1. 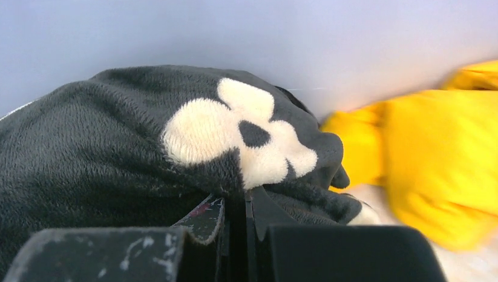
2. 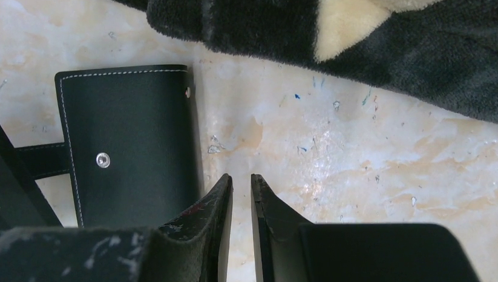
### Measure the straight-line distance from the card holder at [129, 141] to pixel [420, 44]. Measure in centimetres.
about 15.4 cm

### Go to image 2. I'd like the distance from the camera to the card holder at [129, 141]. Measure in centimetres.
about 15.3 cm

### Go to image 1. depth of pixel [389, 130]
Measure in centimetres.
about 36.5 cm

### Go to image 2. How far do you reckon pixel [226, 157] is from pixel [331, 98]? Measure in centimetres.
about 7.8 cm

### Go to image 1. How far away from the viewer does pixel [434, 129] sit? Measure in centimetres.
about 32.8 cm

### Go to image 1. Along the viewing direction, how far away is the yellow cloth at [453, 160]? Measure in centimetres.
about 31.1 cm

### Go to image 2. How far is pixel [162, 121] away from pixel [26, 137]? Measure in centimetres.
about 10.3 cm

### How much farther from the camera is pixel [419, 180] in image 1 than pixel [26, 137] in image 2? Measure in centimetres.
15.0 cm

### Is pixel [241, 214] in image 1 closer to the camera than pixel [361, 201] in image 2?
yes

